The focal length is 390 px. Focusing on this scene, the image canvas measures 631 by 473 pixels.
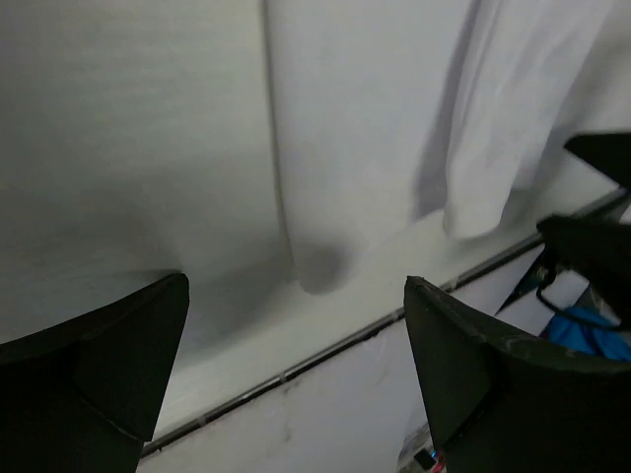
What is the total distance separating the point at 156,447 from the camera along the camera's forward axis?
0.203 meters

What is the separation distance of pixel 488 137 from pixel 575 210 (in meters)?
0.262

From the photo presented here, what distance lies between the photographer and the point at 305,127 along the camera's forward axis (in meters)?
0.141

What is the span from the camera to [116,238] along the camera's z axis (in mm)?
124

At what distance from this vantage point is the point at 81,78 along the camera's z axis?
0.094 m

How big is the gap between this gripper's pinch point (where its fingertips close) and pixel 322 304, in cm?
7.3

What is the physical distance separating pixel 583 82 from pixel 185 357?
28.6 centimetres

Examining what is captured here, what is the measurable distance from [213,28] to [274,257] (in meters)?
0.095

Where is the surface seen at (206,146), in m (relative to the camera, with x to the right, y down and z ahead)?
(-0.032, -0.030, 0.124)

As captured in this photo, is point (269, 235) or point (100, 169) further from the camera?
point (269, 235)

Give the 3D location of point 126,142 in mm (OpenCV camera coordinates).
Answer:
(-51, -28, 109)

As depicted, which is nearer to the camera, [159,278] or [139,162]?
[139,162]

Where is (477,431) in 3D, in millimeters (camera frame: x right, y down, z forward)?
(37, 42, 84)

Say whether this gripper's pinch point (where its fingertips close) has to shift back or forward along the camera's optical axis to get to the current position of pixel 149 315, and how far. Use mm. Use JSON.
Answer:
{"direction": "back", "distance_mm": 34}

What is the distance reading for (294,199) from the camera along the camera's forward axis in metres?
0.159

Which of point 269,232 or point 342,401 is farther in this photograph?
point 342,401

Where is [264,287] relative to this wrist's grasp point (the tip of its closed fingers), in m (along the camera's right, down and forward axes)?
(-0.015, 0.005, 0.031)

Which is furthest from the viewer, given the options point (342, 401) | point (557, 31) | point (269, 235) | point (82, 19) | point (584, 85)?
point (342, 401)

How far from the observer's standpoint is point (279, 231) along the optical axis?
165 mm

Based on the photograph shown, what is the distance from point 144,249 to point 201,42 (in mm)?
69

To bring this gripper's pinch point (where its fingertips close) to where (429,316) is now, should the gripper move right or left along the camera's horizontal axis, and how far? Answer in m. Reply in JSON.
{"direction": "right", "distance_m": 0.042}

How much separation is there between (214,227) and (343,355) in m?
0.159

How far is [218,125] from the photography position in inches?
4.79

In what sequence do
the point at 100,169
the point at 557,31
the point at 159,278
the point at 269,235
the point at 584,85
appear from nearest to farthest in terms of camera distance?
the point at 100,169 → the point at 159,278 → the point at 269,235 → the point at 557,31 → the point at 584,85

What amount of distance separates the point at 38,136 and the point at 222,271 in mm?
81

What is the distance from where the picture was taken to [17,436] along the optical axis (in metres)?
0.066

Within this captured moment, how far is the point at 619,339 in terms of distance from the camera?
66.5 cm
